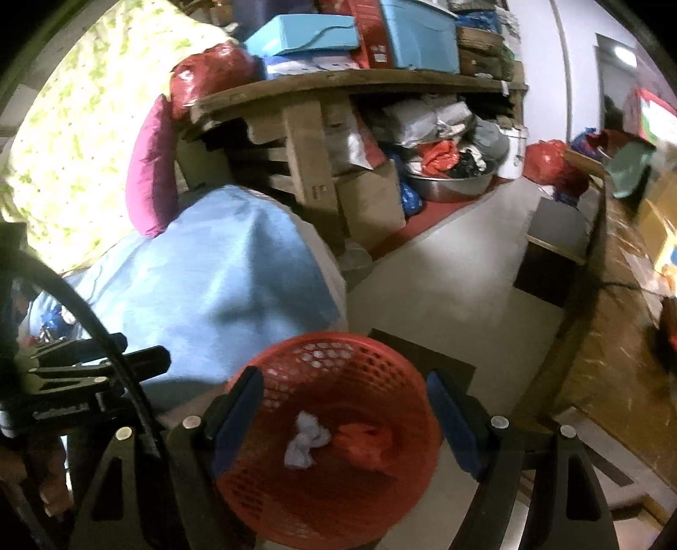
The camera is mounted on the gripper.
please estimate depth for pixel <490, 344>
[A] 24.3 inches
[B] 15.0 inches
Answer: A
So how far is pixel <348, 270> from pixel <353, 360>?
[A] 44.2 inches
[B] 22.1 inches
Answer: B
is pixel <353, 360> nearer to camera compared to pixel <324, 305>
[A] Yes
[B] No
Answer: A
